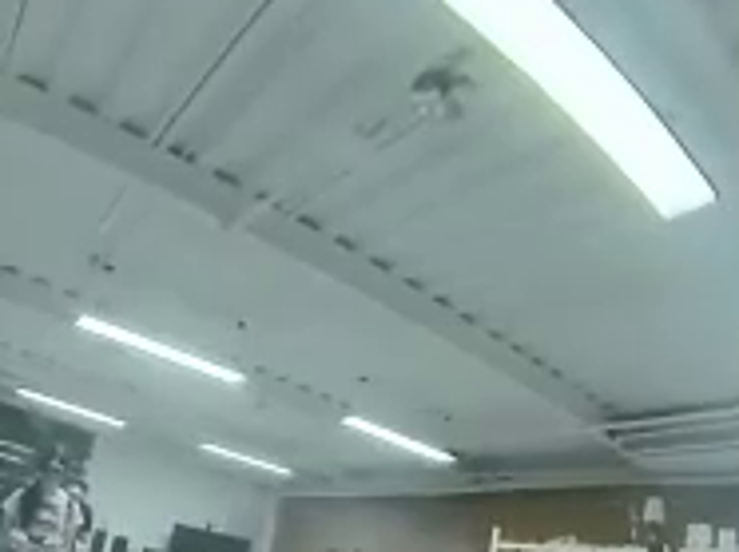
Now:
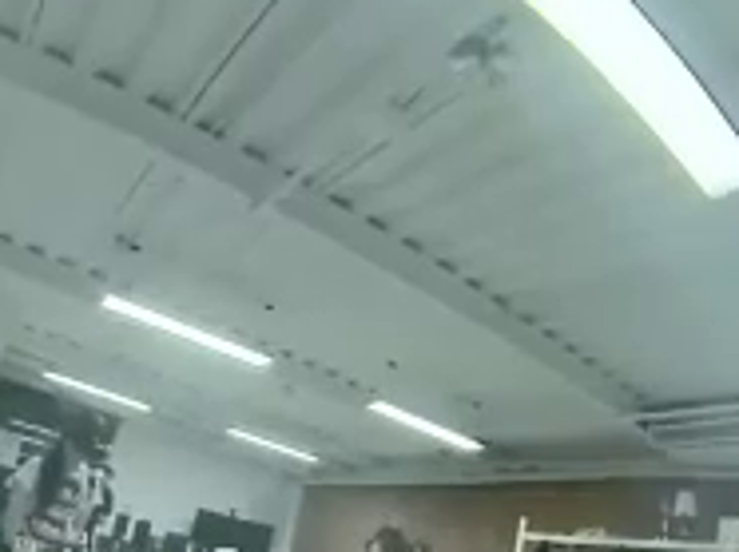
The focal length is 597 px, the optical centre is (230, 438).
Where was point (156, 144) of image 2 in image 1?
[129, 170]
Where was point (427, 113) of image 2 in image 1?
[392, 139]
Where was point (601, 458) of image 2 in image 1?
[571, 467]
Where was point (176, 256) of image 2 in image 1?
[150, 276]
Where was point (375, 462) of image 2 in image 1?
[349, 474]
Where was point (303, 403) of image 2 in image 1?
[277, 417]
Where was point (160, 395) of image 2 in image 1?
[135, 411]
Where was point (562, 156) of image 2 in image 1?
[524, 179]
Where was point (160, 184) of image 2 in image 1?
[134, 207]
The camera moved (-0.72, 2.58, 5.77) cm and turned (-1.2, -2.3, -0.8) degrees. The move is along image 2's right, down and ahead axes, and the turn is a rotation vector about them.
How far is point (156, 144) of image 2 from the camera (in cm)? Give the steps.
Same point in image 1: (129, 170)
Lens distortion: too large to triangulate
Estimated depth ≈ 235.6 cm
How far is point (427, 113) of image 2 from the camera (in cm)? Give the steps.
Same point in image 1: (392, 139)
Lens distortion: too large to triangulate
Estimated depth ≈ 205.8 cm
